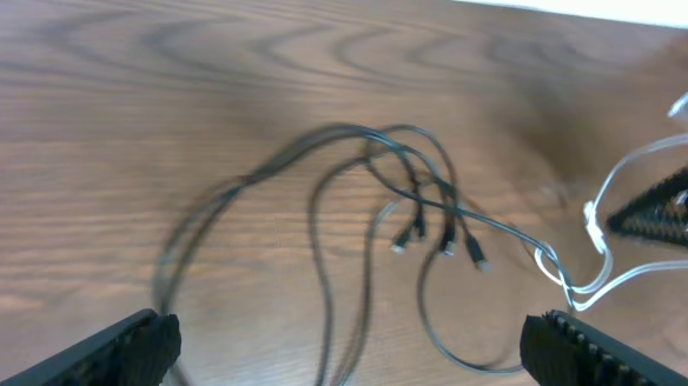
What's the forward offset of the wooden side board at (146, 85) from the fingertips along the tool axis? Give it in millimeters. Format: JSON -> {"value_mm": 320}
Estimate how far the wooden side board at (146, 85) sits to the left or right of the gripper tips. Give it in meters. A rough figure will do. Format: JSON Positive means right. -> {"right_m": -0.21}
